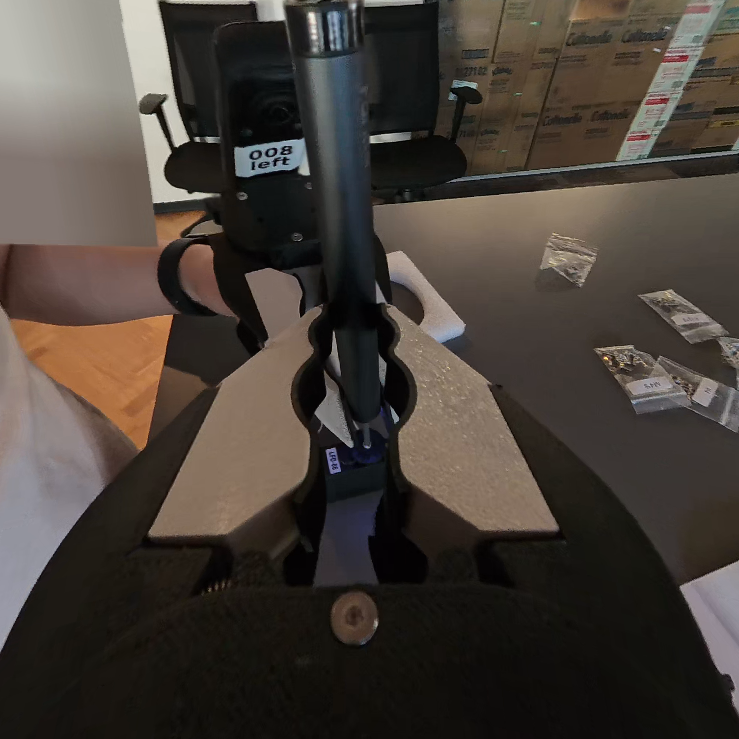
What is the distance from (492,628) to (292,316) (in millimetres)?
164

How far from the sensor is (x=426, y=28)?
182.3cm

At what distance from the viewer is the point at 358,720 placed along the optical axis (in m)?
0.045

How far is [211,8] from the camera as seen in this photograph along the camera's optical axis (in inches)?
65.02

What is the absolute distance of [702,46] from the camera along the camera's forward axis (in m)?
2.330

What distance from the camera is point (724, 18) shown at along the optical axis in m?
2.235

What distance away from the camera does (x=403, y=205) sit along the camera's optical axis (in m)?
0.475

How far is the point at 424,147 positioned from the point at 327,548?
217.9 cm

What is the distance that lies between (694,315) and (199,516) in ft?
1.443

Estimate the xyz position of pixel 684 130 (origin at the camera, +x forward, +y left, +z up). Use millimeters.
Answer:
(2753, -2222, 1698)

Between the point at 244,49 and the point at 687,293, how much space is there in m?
0.427

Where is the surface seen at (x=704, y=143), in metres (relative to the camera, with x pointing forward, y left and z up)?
(2.869, -2.452, 1.673)

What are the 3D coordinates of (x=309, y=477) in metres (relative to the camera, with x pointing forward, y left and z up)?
(0.074, 0.011, -0.020)

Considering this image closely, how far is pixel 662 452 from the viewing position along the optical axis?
28.1 centimetres

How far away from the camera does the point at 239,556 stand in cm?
6.4

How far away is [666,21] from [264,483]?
3.395 metres

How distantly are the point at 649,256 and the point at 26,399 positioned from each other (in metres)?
0.545

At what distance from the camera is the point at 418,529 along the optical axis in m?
0.074
